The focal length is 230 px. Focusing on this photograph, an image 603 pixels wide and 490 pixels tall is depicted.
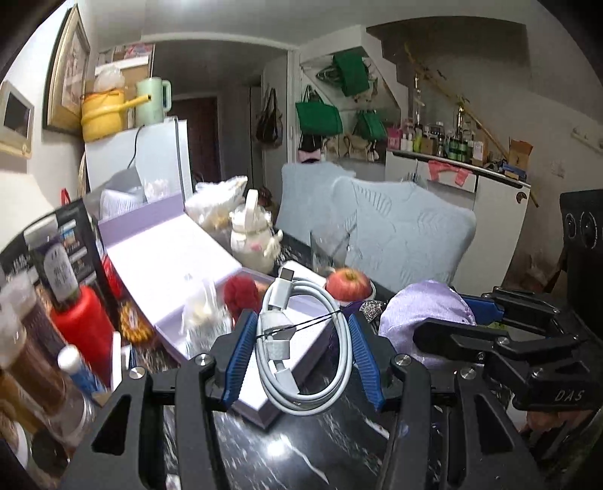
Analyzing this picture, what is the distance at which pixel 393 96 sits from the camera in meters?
1.505

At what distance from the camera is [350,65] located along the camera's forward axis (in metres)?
1.712

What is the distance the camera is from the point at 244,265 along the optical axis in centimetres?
50.5

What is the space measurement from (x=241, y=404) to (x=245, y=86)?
3593 millimetres

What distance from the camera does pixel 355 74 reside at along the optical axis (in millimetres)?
1780

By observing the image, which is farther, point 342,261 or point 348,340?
point 342,261

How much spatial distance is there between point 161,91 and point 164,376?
121.4 cm

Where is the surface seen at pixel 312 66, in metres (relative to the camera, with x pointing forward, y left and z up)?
(1.684, -0.114, 1.817)

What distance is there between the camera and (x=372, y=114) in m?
2.155

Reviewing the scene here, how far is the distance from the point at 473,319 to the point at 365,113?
261.0cm

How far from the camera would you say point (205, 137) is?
10.718 feet

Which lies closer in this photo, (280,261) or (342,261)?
(342,261)

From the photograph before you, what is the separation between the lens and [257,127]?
215.3 centimetres

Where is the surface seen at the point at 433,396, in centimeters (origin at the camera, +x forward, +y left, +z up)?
(6.1, -4.7, -5.0)

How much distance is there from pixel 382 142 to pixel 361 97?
0.604 m

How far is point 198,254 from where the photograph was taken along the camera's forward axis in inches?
17.59

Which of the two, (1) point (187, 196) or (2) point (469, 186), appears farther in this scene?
(2) point (469, 186)

